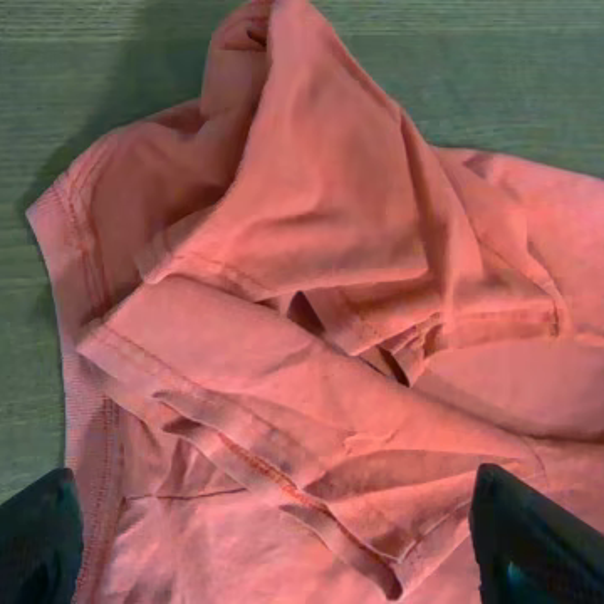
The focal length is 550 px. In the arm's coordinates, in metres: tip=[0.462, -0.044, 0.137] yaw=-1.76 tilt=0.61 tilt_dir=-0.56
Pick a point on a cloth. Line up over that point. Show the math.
Cloth: at (373, 311)
Going straight down, the gripper lands at: (196, 420)
Offset right in the image: about 0.074 m
Offset up in the image: about 0.046 m
Image right, in the arm's axes = (cos(yaw), sin(yaw)) = (cos(-1.76), sin(-1.76)) = (-0.188, -0.982)
Image up, in the arm's axes = (-sin(yaw), cos(yaw)) = (0.982, -0.188)
Move = offset right * image right + offset up * image up = 0.074 * (-0.188, -0.982) + 0.046 * (0.982, -0.188) = (0.031, -0.081) m
New position = tip + move = (0.462, -0.044) + (0.031, -0.081) = (0.493, -0.125) m
Distance to move = sqrt(0.031^2 + (-0.081)^2) = 0.087 m
Lined up before moving (within 0.02 m)? 0.087 >= 0.02, so no
